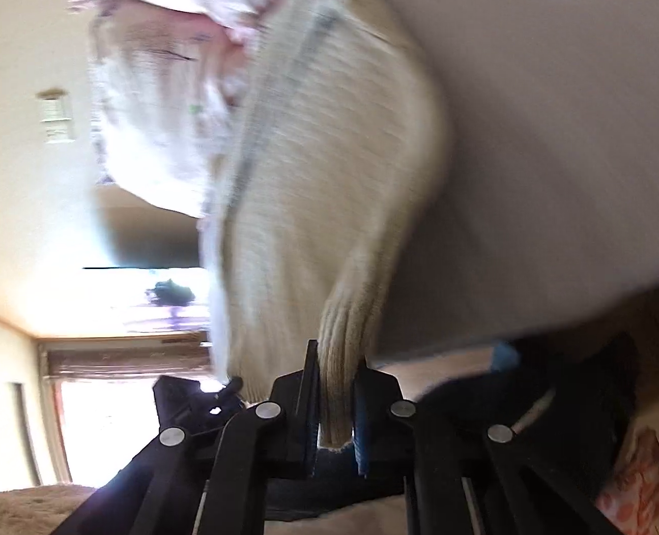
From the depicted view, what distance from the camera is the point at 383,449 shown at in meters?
0.069

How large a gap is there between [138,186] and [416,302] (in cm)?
79.2

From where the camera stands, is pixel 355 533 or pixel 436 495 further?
pixel 355 533

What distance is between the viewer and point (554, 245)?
9.8cm

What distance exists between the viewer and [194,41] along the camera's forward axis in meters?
0.383

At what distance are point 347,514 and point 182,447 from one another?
184 millimetres

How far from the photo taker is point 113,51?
14.45 inches

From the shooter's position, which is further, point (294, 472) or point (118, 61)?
point (118, 61)

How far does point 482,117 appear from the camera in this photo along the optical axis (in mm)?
118

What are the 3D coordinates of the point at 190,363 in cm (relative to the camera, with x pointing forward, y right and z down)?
(313.4, -154.4, 106.5)

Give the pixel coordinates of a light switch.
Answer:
[54, 116]

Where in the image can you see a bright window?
(102, 428)

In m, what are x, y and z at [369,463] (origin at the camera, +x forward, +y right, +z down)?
(0.067, 0.010, 0.049)

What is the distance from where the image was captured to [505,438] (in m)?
0.062

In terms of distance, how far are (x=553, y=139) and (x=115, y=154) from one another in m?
0.798

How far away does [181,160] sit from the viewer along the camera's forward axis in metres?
0.592

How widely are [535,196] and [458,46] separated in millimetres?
87

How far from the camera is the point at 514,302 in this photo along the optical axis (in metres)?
0.115

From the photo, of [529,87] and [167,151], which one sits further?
[167,151]
